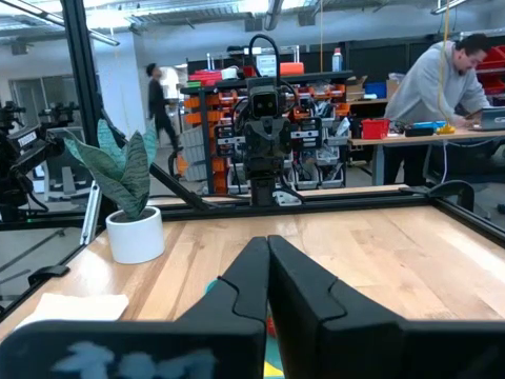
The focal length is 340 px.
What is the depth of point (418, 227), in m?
0.627
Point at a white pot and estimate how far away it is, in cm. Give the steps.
Location: (136, 237)
Edge pixels: (109, 240), (162, 231)
Size in the image = √((162 - 109)² + (240 - 231)²) = 54 px
Physical size ≈ 8.9 cm
Depth = focal length × physical size / size in the image = 340 × 8.9 / 54 = 56.0 cm
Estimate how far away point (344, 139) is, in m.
2.190
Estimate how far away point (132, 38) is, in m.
4.890
